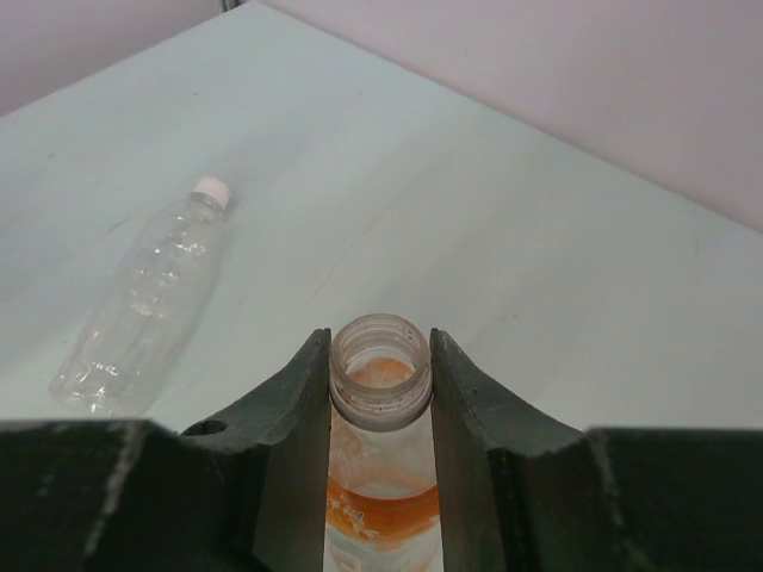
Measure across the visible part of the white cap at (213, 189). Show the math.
True size ≈ 3.0 cm
Endpoints: (199, 180), (229, 199)
Size in the image = √((229 − 199)² + (199 − 180)²) = 36 px
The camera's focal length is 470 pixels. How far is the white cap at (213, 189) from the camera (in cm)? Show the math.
Depth = focal length × true size / size in the image = 470 × 3.0 / 36 = 39.2 cm
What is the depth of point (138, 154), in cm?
49.1
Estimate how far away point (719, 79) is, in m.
0.39
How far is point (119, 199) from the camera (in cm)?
45.2
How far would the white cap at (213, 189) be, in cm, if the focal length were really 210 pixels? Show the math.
Depth = focal length × true size / size in the image = 210 × 3.0 / 36 = 17.5 cm
